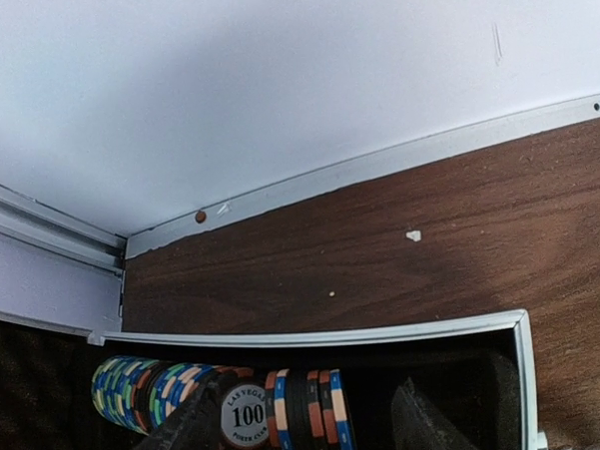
Input: Is point column 81, row 363 further away from the camera than the case at column 373, row 333? Reply YES or NO.
Output: YES
Input: Give me the range from the camera to point column 508, row 388. Use inches. Digits only.
Output: 2.8
Input: i need the depth for point column 264, row 162
Use inches. Digits only.
Output: 7.0
